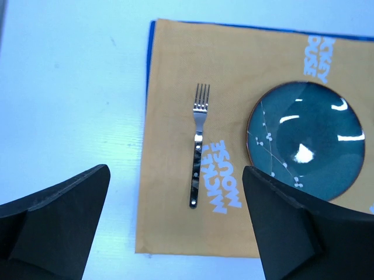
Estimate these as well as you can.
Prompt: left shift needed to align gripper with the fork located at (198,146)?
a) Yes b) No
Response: b

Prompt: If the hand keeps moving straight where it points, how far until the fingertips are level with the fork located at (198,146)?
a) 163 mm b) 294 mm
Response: a

